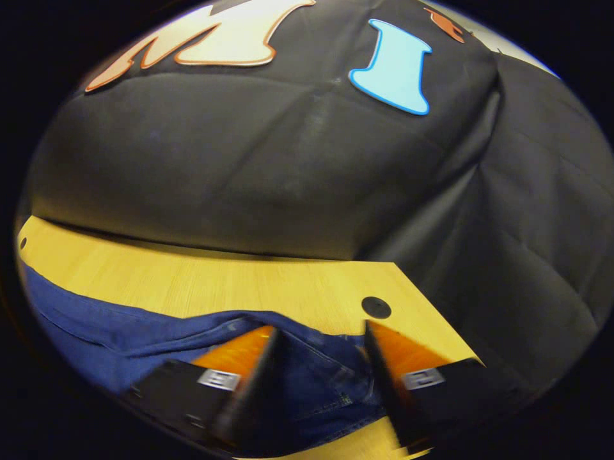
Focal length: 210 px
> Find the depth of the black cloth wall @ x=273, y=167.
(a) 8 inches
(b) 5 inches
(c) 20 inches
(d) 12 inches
(d) 12 inches
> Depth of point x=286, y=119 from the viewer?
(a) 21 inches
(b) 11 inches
(b) 11 inches
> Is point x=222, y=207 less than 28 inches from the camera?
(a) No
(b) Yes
(b) Yes
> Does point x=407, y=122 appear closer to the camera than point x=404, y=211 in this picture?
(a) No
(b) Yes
(b) Yes
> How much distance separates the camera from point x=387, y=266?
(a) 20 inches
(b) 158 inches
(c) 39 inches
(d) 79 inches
(a) 20 inches
